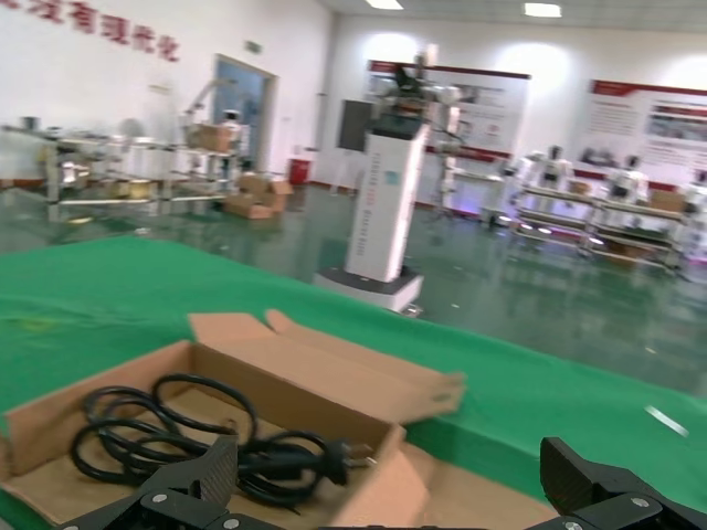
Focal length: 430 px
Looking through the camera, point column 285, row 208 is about 5.59 m away.
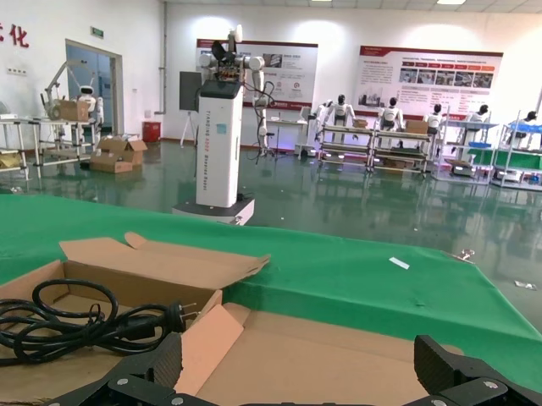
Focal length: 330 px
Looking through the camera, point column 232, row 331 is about 0.41 m away.
